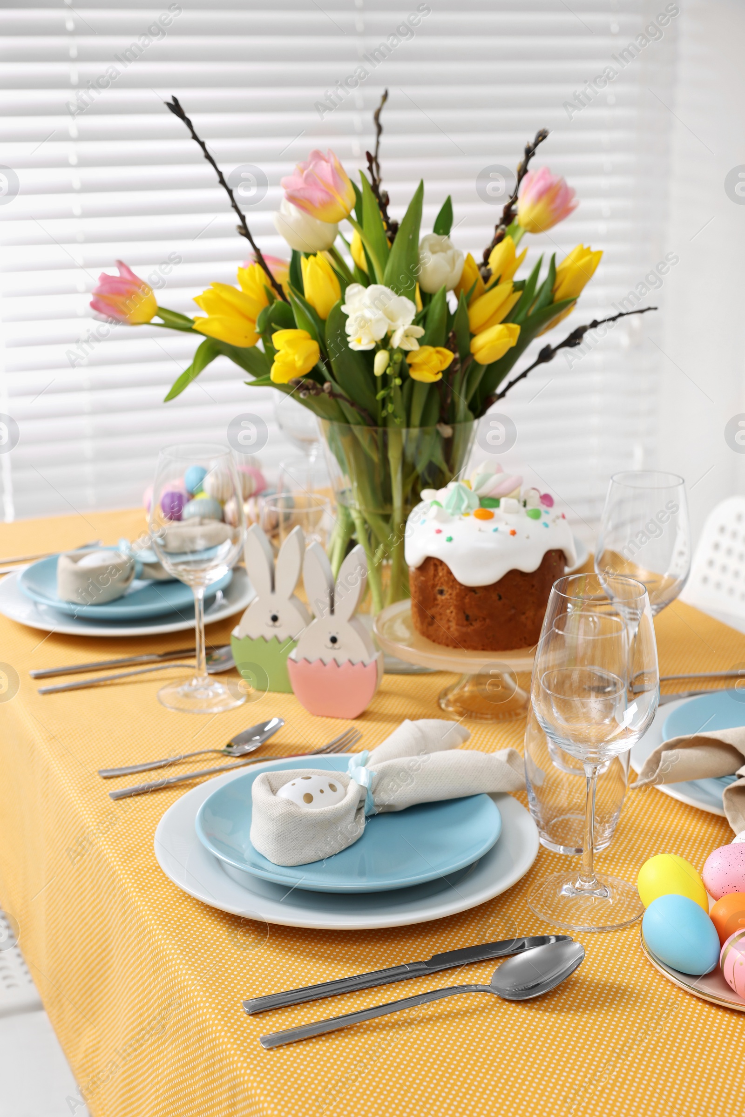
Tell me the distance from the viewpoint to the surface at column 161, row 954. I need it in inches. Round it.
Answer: about 40 in
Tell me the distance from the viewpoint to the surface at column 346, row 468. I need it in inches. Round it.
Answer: about 60 in
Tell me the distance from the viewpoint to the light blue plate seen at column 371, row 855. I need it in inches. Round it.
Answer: about 42 in
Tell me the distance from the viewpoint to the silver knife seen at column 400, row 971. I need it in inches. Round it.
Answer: about 39 in
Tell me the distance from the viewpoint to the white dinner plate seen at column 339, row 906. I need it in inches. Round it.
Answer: about 40 in
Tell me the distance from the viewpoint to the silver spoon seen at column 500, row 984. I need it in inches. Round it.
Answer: about 38 in
